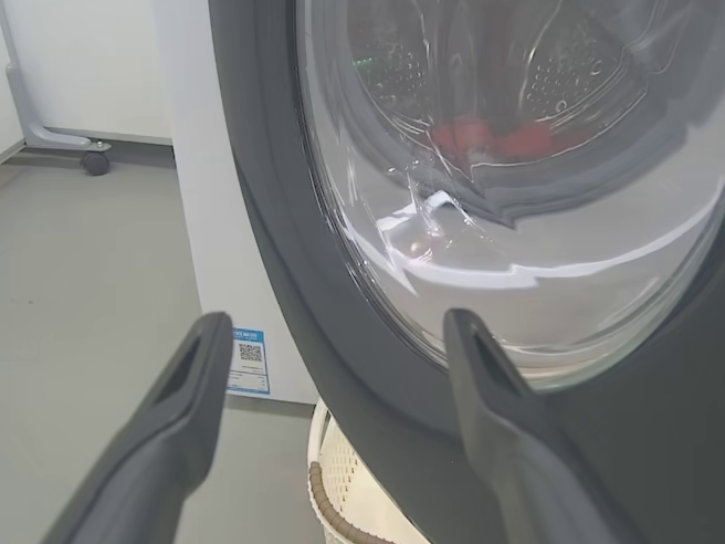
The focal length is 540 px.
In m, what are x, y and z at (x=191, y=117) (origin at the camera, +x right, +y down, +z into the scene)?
(-0.145, -0.132, 0.449)

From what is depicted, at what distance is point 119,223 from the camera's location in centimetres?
81.9

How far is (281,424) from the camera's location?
597mm

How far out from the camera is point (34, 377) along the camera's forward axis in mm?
575

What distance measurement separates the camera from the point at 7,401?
0.544m

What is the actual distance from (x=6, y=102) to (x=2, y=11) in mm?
158

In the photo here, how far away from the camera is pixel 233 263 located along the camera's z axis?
534 millimetres

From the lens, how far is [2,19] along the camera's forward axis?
0.905 m

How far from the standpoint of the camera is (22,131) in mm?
998

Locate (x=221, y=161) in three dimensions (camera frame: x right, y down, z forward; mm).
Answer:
(-123, -97, 467)

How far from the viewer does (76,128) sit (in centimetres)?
100.6

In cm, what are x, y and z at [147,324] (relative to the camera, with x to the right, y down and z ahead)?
(-27.3, 6.7, 67.1)

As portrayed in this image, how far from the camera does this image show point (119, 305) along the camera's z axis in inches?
26.95

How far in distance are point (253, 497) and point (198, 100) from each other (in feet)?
1.240

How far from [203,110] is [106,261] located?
39.8 cm

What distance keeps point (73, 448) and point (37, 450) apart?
0.034 meters
